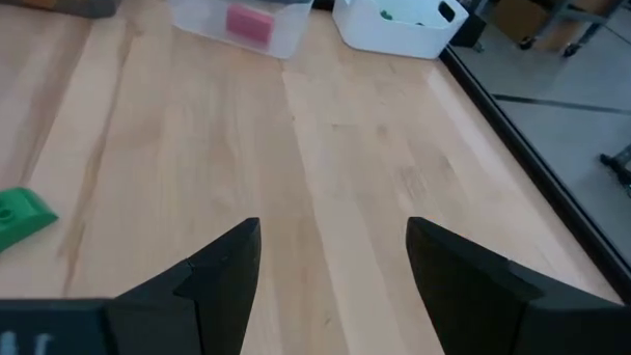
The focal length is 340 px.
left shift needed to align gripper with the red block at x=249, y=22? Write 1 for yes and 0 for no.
1
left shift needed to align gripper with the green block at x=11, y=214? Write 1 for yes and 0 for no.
1
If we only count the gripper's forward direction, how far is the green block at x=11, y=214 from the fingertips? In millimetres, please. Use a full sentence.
Measured along the approach axis, the fingertips are short of the green block at x=11, y=214 by 96 millimetres.
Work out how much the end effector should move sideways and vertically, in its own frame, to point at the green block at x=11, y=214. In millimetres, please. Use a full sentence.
To line the gripper up with the green block at x=11, y=214 in its own frame, it should move 197 millimetres left and 44 millimetres down.
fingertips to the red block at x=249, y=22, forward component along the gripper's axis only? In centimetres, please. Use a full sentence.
Along the tool axis, the red block at x=249, y=22 sits beyond the tool tip by 36.3 centimetres.
